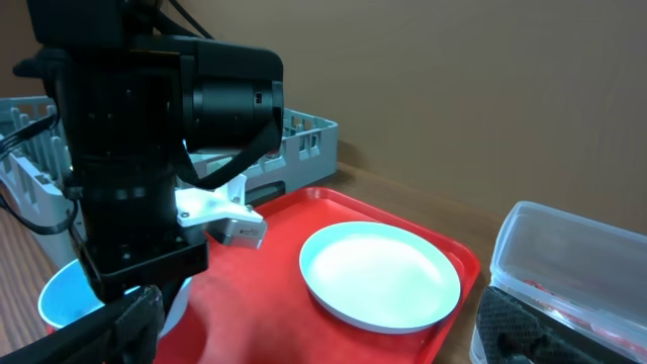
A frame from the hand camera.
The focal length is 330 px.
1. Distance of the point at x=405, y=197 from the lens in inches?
The depth of the point at x=405, y=197 is 23.9 in.
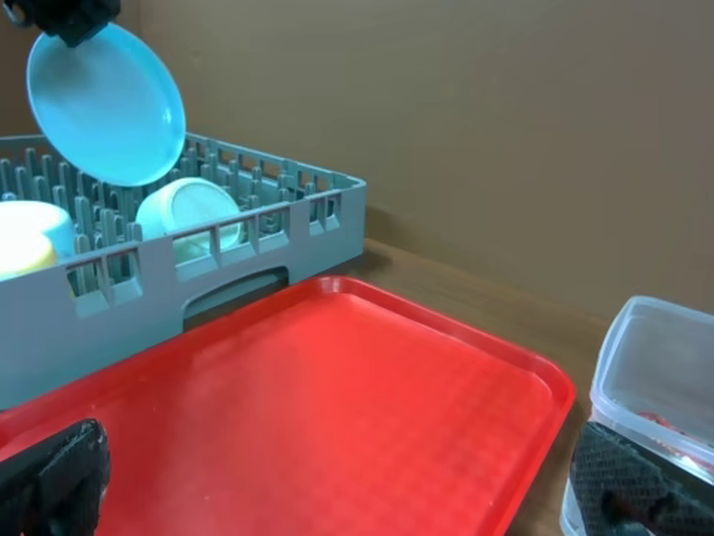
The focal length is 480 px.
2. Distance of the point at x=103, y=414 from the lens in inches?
The depth of the point at x=103, y=414 is 13.7 in.
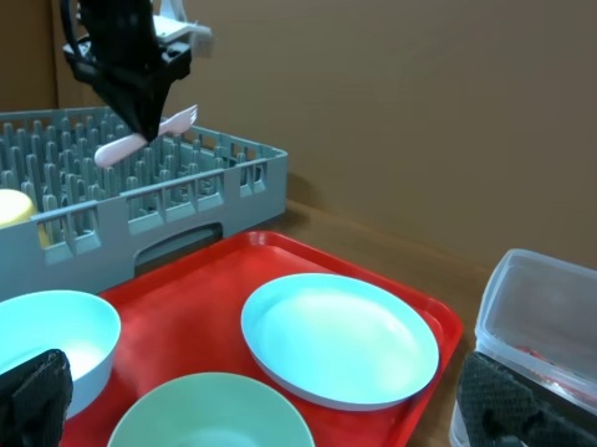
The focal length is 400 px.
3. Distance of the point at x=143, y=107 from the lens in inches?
The depth of the point at x=143, y=107 is 14.1 in.
